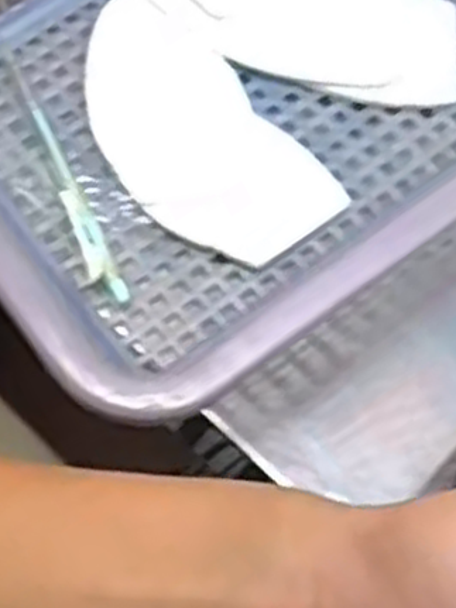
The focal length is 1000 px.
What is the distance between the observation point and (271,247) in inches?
16.16

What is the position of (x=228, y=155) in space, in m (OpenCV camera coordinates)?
(0.000, -0.063, 0.427)

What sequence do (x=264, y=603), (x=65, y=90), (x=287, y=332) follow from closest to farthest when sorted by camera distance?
(x=264, y=603) < (x=287, y=332) < (x=65, y=90)

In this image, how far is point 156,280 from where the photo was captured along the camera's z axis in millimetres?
416

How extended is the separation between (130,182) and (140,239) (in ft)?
0.081

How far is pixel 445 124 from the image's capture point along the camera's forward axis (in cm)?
44.0

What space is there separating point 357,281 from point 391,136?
12.9cm

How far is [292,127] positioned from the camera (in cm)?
44.0

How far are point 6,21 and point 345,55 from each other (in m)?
0.153

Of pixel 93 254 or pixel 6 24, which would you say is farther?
pixel 6 24

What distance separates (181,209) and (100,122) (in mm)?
57

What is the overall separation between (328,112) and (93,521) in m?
0.244

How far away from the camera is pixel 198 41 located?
1.461ft

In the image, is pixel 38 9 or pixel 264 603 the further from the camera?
pixel 38 9

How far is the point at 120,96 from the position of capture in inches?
17.31

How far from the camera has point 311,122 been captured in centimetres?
44.0

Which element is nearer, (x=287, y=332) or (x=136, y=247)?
(x=287, y=332)

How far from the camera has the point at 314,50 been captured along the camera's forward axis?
446 millimetres

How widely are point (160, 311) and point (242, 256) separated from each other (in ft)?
0.133

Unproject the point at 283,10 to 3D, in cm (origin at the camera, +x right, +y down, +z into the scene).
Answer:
(2.4, -13.1, 45.2)

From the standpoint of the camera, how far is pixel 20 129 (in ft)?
1.437

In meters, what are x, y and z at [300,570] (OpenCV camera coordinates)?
(0.017, 0.063, 0.235)

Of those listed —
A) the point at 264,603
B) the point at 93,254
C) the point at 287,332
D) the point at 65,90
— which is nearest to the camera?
the point at 264,603
